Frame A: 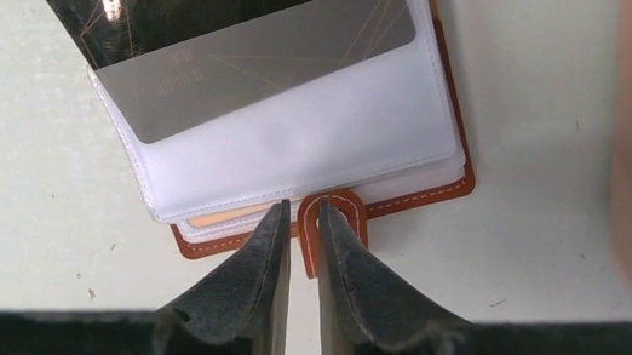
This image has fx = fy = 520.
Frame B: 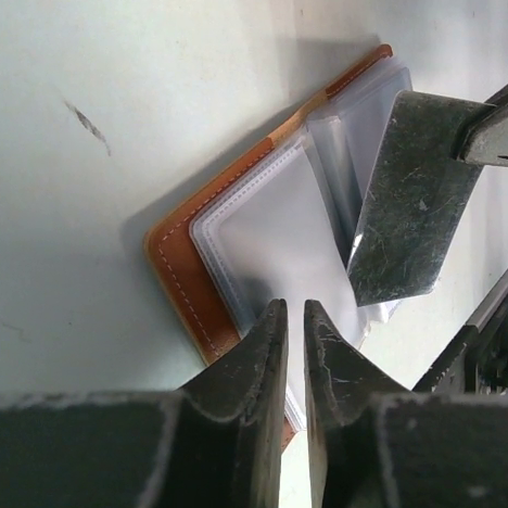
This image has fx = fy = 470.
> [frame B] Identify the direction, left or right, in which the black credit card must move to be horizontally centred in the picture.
left
